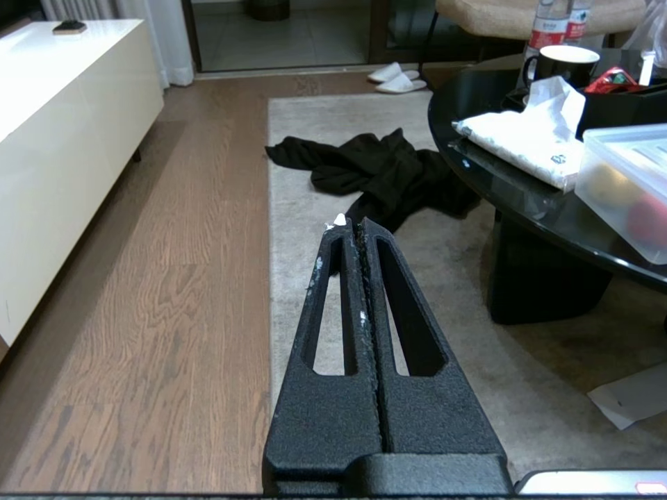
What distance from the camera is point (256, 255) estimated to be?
116.4 centimetres

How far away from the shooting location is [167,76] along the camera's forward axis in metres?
2.114

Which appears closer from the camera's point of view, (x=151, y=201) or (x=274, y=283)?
(x=274, y=283)

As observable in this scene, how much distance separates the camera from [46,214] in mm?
878

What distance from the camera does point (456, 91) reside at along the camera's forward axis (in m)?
0.897

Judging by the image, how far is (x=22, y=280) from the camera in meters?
0.787

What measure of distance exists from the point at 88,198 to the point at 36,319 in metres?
0.293

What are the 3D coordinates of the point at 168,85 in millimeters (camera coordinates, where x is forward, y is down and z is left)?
(2136, -776, 783)

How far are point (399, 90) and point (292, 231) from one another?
3.749 feet

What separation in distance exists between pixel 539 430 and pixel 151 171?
1324 mm

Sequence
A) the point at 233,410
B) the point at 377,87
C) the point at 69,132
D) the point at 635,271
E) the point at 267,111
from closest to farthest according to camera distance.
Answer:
the point at 635,271 → the point at 233,410 → the point at 69,132 → the point at 267,111 → the point at 377,87

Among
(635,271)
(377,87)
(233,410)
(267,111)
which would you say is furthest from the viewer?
(377,87)

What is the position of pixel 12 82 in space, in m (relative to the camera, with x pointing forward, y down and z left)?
(0.959, -0.362, 0.693)

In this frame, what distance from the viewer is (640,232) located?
51.8 cm

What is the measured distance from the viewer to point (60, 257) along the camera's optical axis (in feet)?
3.006

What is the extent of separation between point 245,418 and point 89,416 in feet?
0.937

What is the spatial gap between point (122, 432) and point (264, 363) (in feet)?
0.915

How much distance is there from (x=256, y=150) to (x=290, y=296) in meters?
0.756

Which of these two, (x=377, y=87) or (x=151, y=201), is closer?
(x=151, y=201)

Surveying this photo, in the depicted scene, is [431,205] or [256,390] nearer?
[256,390]

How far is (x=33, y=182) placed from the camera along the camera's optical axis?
0.845m

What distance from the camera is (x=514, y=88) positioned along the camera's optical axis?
3.023 feet

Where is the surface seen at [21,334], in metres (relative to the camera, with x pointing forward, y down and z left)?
(0.938, 0.180, 0.665)
